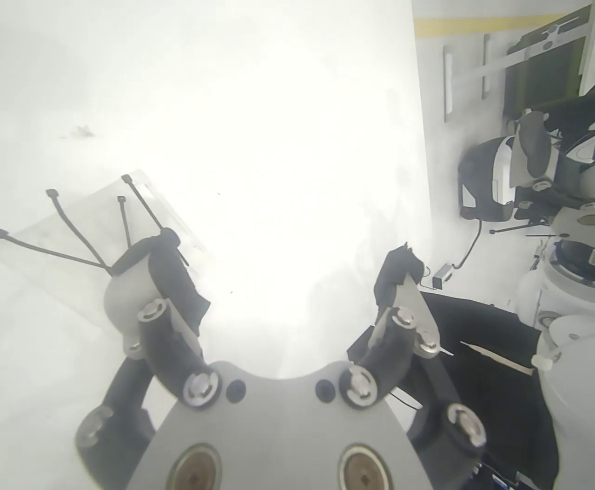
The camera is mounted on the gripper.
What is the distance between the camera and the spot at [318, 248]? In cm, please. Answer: About 30.4 centimetres from the camera.
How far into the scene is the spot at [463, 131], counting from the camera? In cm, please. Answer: Depth: 186.8 centimetres.
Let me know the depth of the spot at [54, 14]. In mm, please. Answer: Its depth is about 145 millimetres.
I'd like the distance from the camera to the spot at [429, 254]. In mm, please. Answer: About 486 millimetres from the camera.
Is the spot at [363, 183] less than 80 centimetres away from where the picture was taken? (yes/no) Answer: yes
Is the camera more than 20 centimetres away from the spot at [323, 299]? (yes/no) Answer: yes
